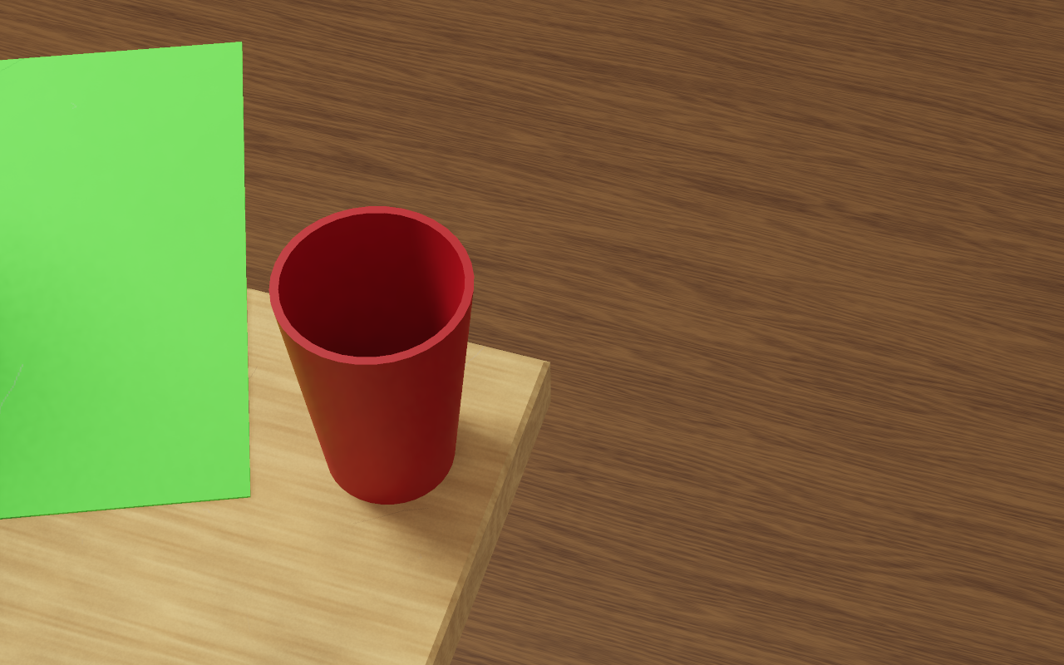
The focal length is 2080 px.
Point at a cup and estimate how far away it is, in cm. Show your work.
Position in the image: (373, 311)
Edge pixels: (298, 383), (469, 322)
Span in pixels = √((469 - 298)² + (383 - 322)²) = 182 px
True span ≈ 6.1 cm
Depth = focal length × true span / span in pixels = 2080 × 6.1 / 182 = 69.7 cm
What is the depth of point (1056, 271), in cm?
162.5
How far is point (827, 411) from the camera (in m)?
1.545
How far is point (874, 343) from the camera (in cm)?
158.3
